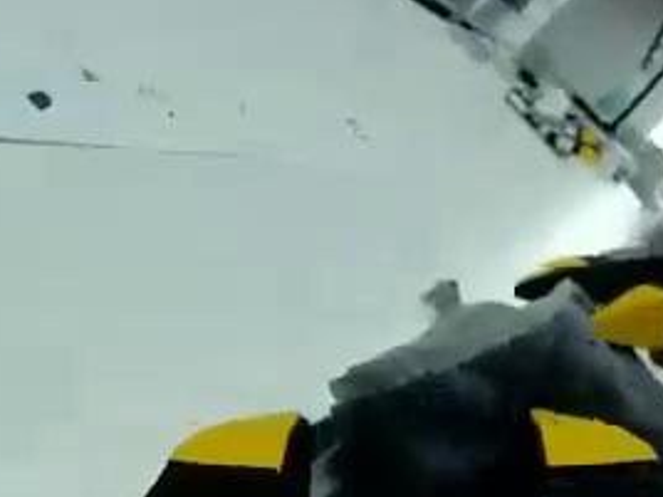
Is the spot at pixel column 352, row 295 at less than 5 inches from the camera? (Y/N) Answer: N.
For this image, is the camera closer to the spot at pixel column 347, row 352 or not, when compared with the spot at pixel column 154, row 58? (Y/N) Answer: Y.
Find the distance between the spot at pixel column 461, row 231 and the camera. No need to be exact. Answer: 14 inches.
